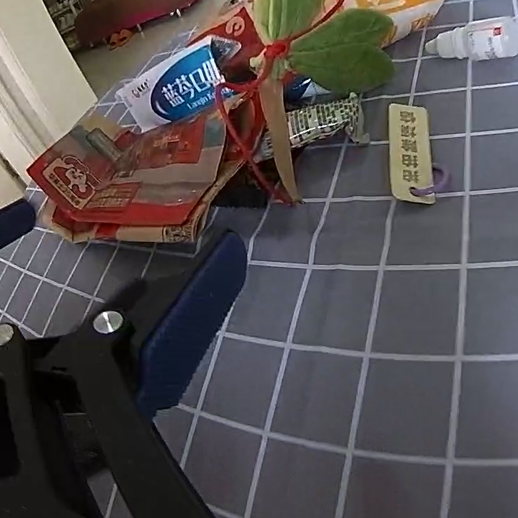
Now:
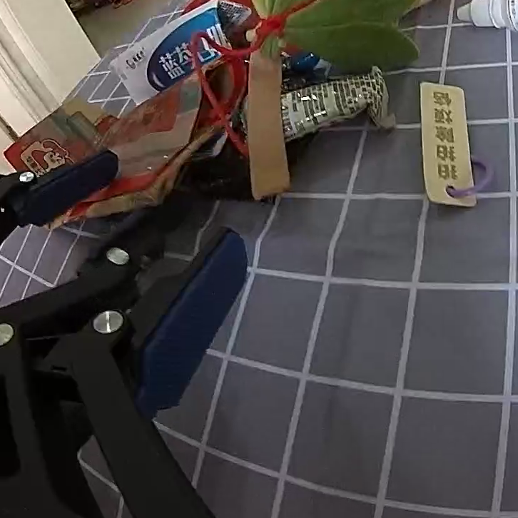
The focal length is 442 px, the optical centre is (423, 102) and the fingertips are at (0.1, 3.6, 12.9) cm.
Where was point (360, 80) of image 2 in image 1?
[339, 104]
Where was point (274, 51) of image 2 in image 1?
[280, 72]
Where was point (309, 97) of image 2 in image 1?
[295, 118]
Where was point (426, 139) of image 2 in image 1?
[393, 150]
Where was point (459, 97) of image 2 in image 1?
[422, 115]
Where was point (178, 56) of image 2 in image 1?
[178, 86]
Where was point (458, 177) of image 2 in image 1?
[420, 180]
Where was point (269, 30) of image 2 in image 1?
[276, 52]
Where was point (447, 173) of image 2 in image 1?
[410, 177]
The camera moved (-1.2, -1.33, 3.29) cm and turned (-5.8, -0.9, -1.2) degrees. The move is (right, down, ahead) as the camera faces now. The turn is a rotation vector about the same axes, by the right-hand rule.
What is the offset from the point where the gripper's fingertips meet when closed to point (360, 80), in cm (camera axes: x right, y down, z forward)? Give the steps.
In image 1: (339, 104)
Lens distortion: small
Without the rotation = (339, 104) rotated by (5.8, 0.9, 1.2) degrees = (346, 57)
Parallax in y = 57 - 80 = -23 px
Pixels from centre = 57 - 102 = -45 px
Depth = (focal length × move down - pixels from centre × move ahead) / parallax = (442 × (-1.33) - (-45) × 3.29) / (-23) = (-587.86 - (-148.05)) / (-23) = -439.81 / (-23) = 19.1 cm
Right of the camera = (x - centre x) × depth / focal length = (360 - 423) × 19.1 / 442 = -2.7 cm
Down from the camera = (y - centre y) × depth / focal length = (80 - 102) × 19.1 / 442 = -1.0 cm
From the fingertips = (right, down, depth) - fingertips = (-2.7, -1.0, 19.1) - (0.1, 3.6, 12.9) = (-2.8, -4.6, 6.2) cm
Would closing now pinch that exact spot? no
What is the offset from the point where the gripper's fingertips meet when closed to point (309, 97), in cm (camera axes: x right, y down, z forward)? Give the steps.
In image 1: (295, 118)
Lens distortion: small
Without the rotation = (295, 118) rotated by (5.8, 0.9, 1.2) degrees = (302, 71)
Parallax in y = 71 - 97 = -26 px
Pixels from centre = 71 - 102 = -31 px
Depth = (focal length × move down - pixels from centre × move ahead) / parallax = (442 × (-1.33) - (-31) × 3.29) / (-26) = (-587.86 - (-101.99)) / (-26) = -485.87 / (-26) = 18.7 cm
Right of the camera ≈ -5.0 cm
Down from the camera ≈ -0.2 cm
From the fingertips = (right, down, depth) - fingertips = (-5.0, -0.2, 18.7) - (0.1, 3.6, 12.9) = (-5.1, -3.8, 5.8) cm
Would closing now pinch that exact spot? no
